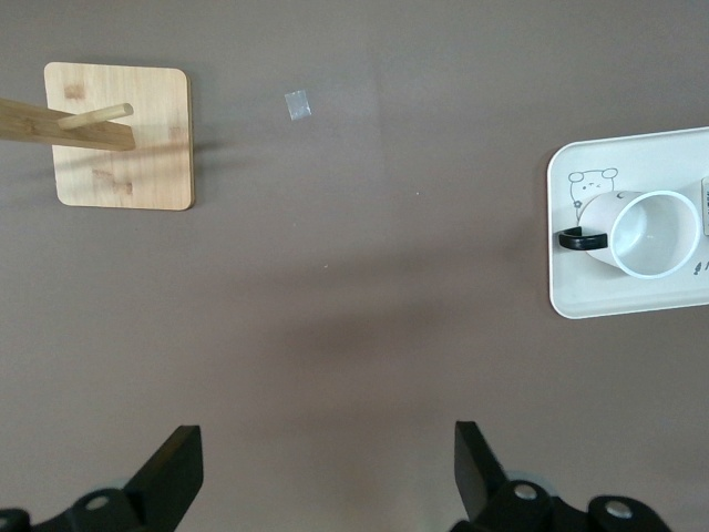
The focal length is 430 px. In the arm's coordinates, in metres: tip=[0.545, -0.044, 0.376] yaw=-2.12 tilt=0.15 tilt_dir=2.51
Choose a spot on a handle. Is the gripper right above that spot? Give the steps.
Handle: at (572, 238)
Going straight down, the gripper lands at: (353, 249)
Error right in the picture ≈ 0.243 m
Error up in the picture ≈ 0.019 m
Picture right, in the arm's axes = (cos(yaw), sin(yaw)) = (cos(-2.12), sin(-2.12)) = (-0.522, -0.853)
Picture up, in the arm's axes = (-sin(yaw), cos(yaw)) = (0.853, -0.522)
Move = error right * picture right + error up * picture up = 0.243 * (-0.522, -0.853) + 0.019 * (0.853, -0.522) = (-0.111, -0.217) m
Goal = tip + move = (0.545, -0.044) + (-0.111, -0.217) = (0.434, -0.261) m
Distance to move = sqrt((-0.111)^2 + (-0.217)^2) = 0.244 m
Lined up (within 0.02 m)? 0.244 >= 0.02, so no
